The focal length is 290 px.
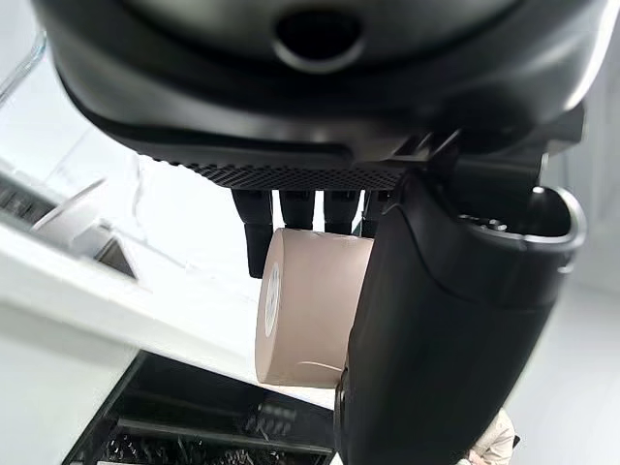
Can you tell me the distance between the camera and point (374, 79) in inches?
1.83

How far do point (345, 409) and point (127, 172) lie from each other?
82.3 cm

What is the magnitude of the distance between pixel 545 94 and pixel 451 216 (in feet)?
0.08

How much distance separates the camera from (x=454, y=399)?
66 millimetres

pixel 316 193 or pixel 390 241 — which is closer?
pixel 390 241

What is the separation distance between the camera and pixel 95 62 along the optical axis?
4.7 centimetres

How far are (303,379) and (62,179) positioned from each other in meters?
0.80

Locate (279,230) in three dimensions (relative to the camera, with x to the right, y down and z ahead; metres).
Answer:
(-0.021, -0.007, 0.137)

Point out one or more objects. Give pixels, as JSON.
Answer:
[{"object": "cup", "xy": [307, 305]}]

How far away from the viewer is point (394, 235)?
6.6cm

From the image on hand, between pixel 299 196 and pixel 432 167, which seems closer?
pixel 432 167

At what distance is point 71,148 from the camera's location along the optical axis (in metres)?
0.65

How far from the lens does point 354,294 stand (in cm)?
13.0

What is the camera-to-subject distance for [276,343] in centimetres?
12.0

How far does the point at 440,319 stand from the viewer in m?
0.06

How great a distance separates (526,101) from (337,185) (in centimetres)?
5.8

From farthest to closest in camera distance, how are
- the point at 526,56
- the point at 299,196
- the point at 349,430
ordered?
1. the point at 299,196
2. the point at 349,430
3. the point at 526,56

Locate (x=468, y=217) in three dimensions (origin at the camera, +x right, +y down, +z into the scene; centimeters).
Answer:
(3.0, -0.6, 6.1)
